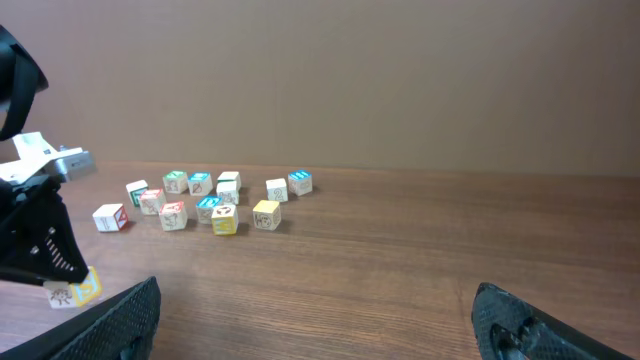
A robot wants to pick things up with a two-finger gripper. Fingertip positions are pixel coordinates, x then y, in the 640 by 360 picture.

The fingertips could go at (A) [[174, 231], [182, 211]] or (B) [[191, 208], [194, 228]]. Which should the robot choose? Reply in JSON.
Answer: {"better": "A", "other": "slips"}

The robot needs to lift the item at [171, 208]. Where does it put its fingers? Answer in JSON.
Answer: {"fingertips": [[156, 225], [192, 220]]}

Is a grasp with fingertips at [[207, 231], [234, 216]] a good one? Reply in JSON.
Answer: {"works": true}

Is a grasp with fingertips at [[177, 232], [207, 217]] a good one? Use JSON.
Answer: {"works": false, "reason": "finger_hits_object"}

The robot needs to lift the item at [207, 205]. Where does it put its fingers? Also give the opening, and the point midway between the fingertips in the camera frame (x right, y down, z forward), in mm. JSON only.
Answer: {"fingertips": [[194, 217], [244, 224]], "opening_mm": 83, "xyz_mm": [-141, 60, 469]}

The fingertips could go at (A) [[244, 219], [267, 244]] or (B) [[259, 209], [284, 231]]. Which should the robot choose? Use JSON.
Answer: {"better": "B", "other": "slips"}

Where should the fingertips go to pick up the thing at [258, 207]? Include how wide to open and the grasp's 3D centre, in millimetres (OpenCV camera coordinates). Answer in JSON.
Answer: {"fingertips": [[252, 217], [285, 222]], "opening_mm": 52, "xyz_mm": [-69, 59, 464]}

